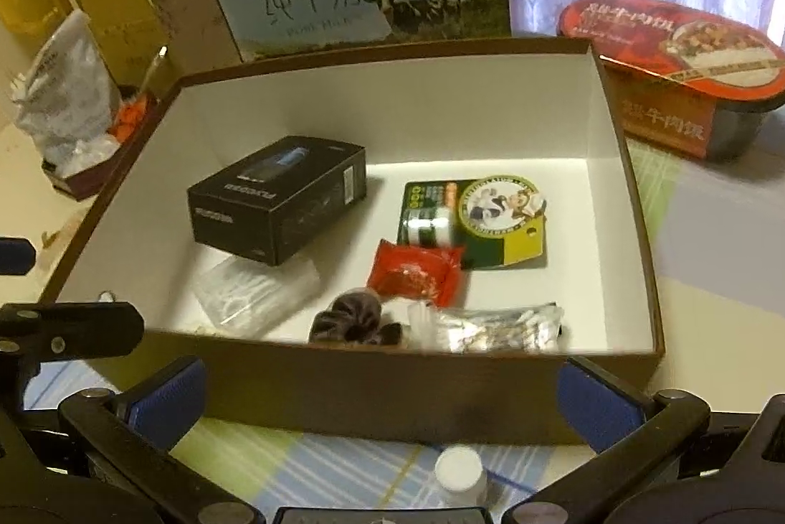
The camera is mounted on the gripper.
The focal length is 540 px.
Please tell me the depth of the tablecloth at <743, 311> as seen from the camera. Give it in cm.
30.3 cm
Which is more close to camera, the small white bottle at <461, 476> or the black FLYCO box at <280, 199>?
the small white bottle
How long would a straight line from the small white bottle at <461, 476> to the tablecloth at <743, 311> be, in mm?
224 mm
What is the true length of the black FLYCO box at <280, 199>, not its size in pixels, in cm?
14.5 cm
